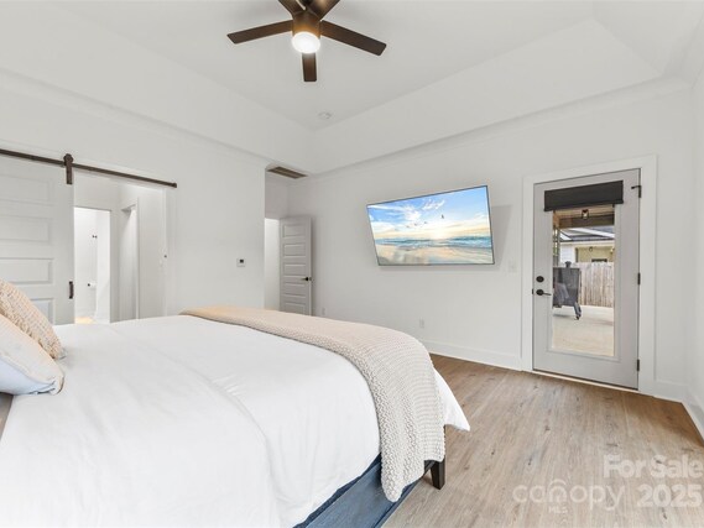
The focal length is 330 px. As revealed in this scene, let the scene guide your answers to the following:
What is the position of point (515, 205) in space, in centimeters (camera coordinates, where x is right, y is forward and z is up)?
(171, 358, 61)

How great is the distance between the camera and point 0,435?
0.72 metres

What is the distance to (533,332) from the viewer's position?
11.4 ft

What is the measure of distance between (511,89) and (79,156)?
4.02 meters

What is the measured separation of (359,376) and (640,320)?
2.95 metres

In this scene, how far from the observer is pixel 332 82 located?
11.3ft

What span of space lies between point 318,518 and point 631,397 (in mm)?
2989

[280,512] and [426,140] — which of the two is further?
[426,140]

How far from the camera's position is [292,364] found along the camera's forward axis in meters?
1.24

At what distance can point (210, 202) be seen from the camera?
3.84 m

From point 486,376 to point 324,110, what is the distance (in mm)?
3500

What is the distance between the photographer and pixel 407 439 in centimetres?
131

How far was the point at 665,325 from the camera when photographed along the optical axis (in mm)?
2869

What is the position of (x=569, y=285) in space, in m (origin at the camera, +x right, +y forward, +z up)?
(2.09, 3.30, -0.20)

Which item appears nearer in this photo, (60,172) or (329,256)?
(60,172)

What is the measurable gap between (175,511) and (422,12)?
322 cm

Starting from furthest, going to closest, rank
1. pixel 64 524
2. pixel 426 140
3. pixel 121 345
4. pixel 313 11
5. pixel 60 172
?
1. pixel 426 140
2. pixel 60 172
3. pixel 313 11
4. pixel 121 345
5. pixel 64 524

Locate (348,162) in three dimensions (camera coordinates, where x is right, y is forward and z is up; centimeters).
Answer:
(-6, 458, 140)

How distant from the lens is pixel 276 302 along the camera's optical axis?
650 centimetres

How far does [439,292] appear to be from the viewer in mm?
4125

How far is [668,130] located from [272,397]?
3.71 m

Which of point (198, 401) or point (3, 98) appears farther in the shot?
point (3, 98)

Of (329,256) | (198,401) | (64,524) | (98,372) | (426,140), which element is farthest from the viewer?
(329,256)
